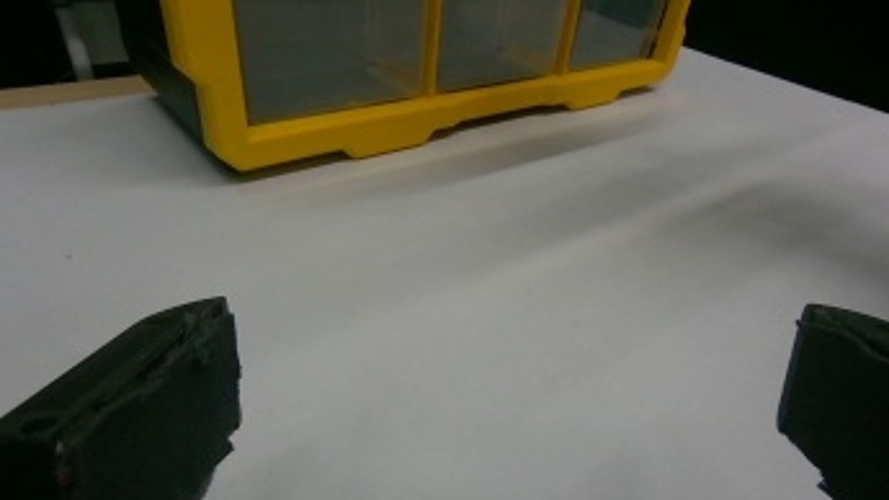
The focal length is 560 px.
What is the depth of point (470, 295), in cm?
23.9
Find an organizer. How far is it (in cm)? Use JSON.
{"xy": [295, 76], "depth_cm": 28.8}
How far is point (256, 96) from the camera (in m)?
0.282
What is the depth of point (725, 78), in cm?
53.8
